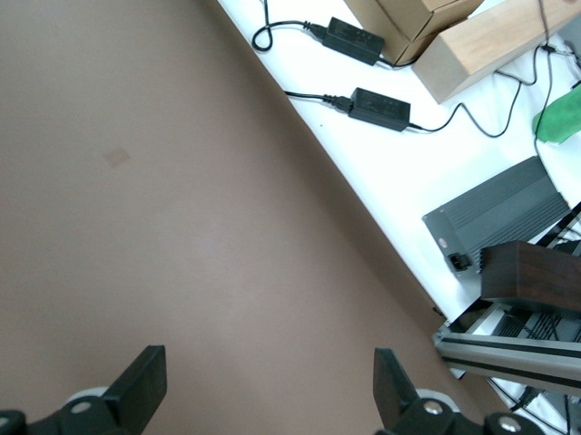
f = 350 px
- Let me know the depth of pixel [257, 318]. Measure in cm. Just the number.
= 49.0
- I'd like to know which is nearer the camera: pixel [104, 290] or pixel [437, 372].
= pixel [104, 290]
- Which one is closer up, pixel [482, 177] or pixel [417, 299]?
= pixel [417, 299]
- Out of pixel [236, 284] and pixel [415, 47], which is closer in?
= pixel [236, 284]
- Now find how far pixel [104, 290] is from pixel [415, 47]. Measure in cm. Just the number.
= 63.4
